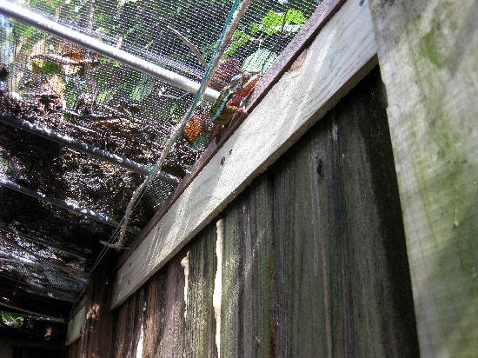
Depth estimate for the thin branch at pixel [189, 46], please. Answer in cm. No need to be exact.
174 centimetres
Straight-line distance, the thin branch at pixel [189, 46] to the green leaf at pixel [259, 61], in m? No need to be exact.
0.15 metres
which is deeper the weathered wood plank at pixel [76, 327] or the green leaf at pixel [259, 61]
the weathered wood plank
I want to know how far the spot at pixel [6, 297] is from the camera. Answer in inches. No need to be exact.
145 inches
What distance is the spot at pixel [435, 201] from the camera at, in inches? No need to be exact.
41 inches
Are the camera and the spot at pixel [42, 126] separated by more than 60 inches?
yes
